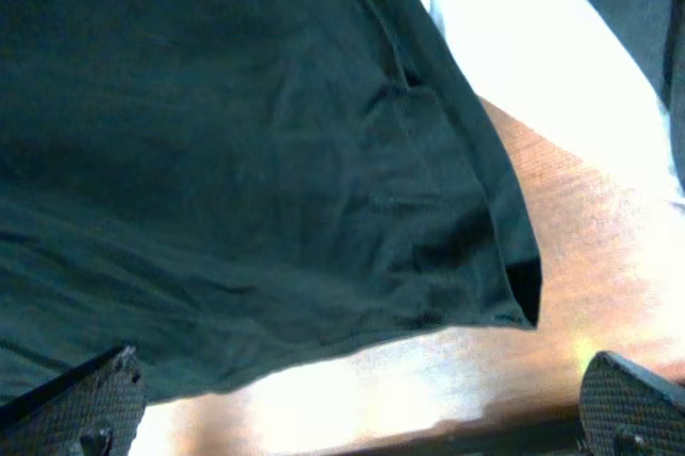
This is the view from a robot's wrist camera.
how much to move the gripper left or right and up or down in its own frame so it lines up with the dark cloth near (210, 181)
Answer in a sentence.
To center the dark cloth near (210, 181) on the tool axis, the gripper moves 8.0 cm to the left and 2.1 cm down.
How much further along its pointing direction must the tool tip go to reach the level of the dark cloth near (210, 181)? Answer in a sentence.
The dark cloth near (210, 181) lies ahead of the gripper tips, along the gripper axis, by 15.4 cm.
